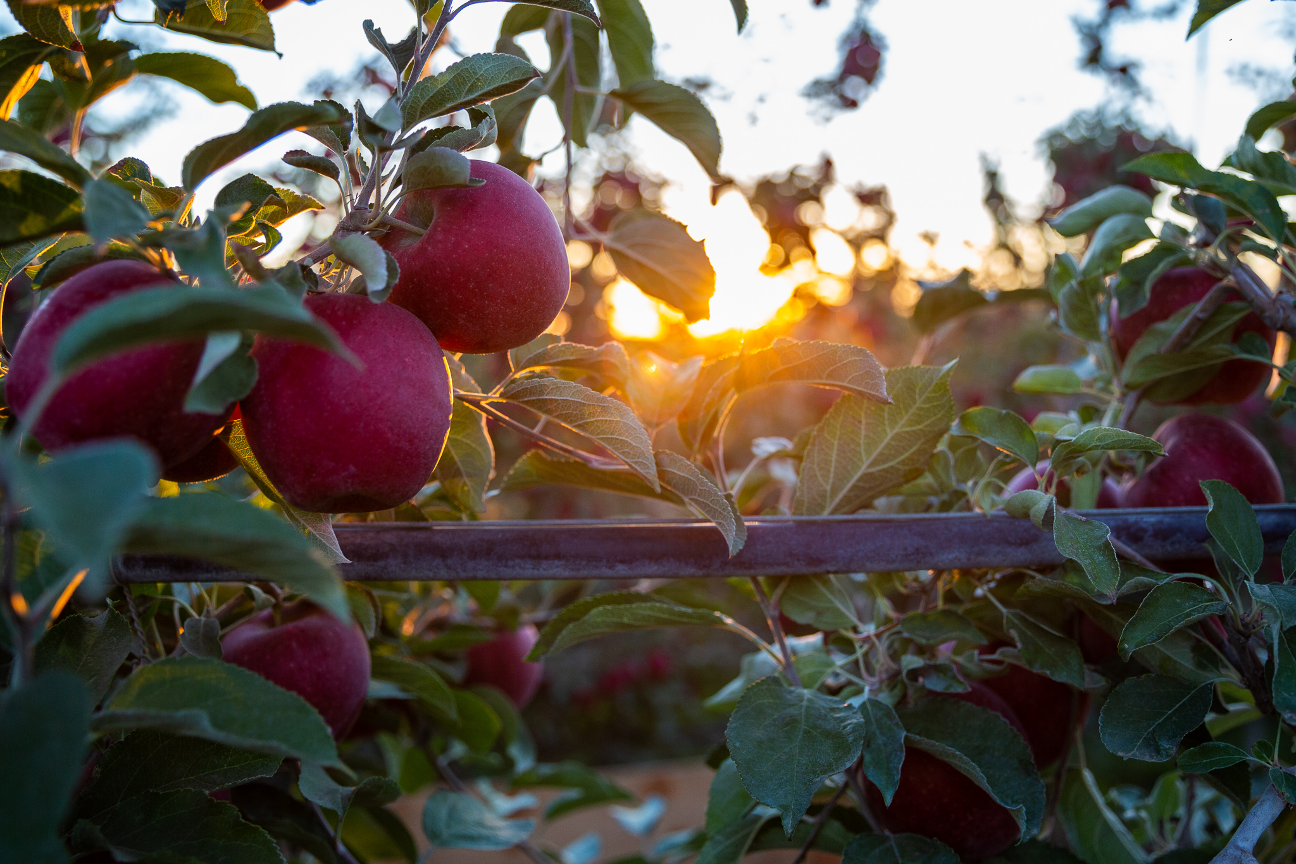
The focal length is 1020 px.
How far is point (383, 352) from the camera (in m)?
0.344
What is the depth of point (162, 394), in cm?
31.8
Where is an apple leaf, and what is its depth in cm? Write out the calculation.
Position in the image: (219, 709)
Opposite edges: (118, 688), (331, 735)
Apparent size = √((331 − 118)² + (735 − 688)²) = 218 px
True size ≈ 6.4 cm
Distance from the camera = focal length × true size / apparent size = 1020 × 6.4 / 218 = 29.9 cm
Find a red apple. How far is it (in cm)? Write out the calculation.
Position in the image: (350, 408)
Opposite edges: (293, 504), (410, 315)
Apparent size = √((410 − 293)² + (504 − 315)²) = 222 px
True size ≈ 7.5 cm
Distance from the camera = focal length × true size / apparent size = 1020 × 7.5 / 222 = 34.5 cm
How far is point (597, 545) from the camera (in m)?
0.430
